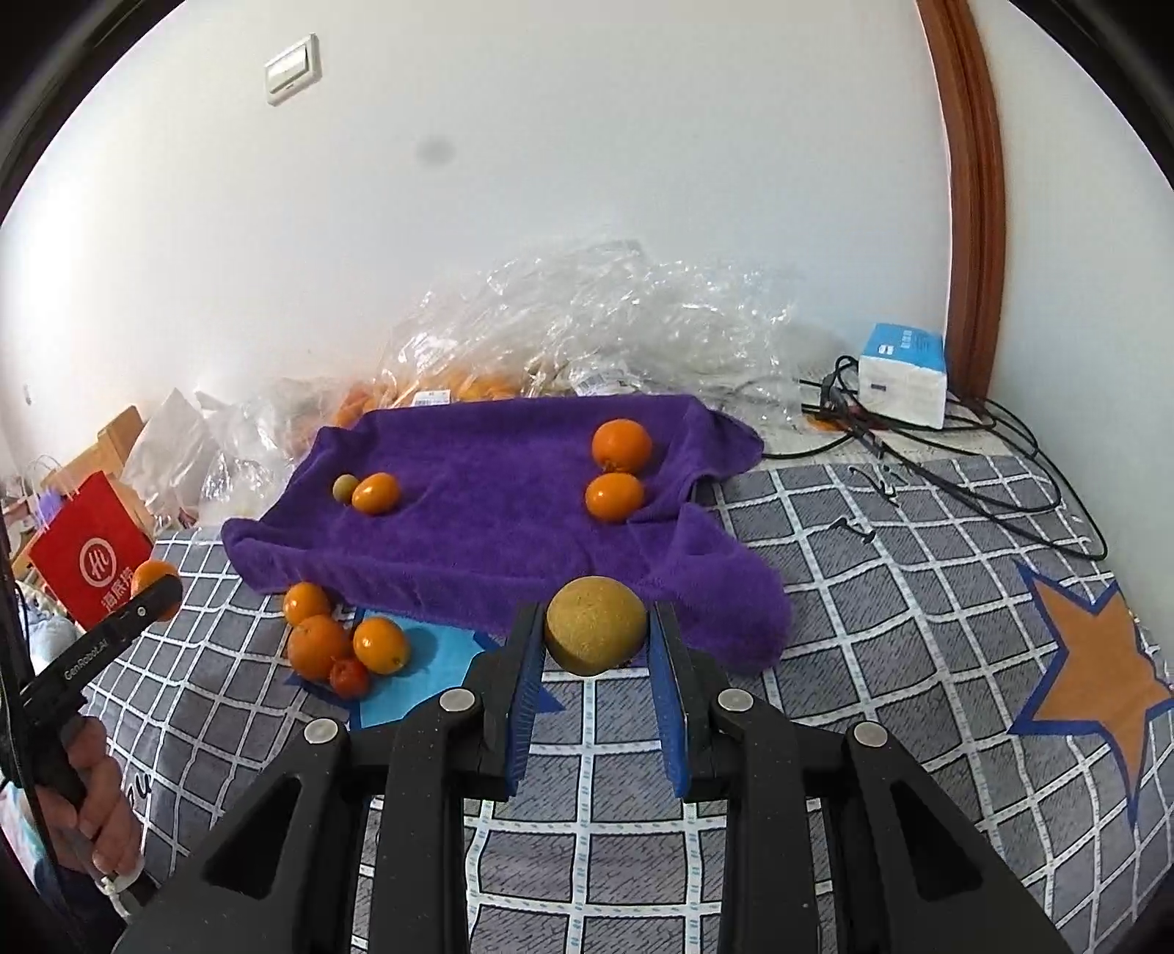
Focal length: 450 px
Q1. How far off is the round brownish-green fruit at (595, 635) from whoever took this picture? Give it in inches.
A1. 4.1

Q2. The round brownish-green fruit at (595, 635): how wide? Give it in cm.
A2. 2.6

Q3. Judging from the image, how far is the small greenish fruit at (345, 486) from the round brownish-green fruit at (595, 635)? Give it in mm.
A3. 323

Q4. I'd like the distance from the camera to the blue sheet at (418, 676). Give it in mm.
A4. 218

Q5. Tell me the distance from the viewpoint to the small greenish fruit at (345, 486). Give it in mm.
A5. 344

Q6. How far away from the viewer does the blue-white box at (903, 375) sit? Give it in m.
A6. 0.323

